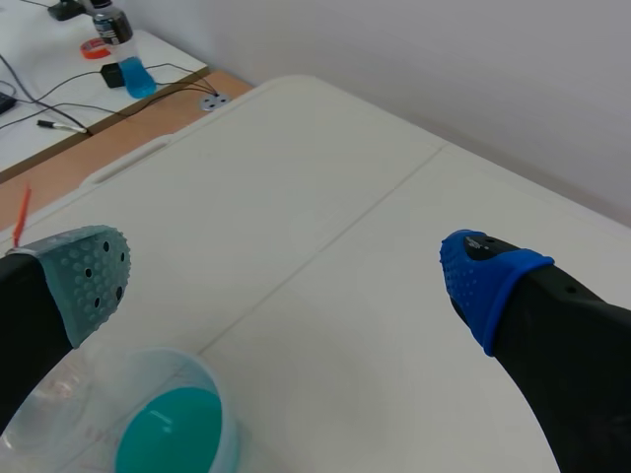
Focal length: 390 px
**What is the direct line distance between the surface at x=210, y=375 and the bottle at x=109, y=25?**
Approximately 83.6 cm

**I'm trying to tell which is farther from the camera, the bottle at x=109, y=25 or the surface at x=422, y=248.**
The bottle at x=109, y=25

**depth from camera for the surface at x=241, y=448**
Approximately 27.0 cm

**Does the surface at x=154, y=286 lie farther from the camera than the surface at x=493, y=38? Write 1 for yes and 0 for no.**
0

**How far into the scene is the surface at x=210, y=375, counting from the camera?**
Approximately 26.3 cm

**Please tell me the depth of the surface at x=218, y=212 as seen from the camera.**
Approximately 40.8 cm

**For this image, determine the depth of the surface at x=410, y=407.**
Approximately 28.0 cm

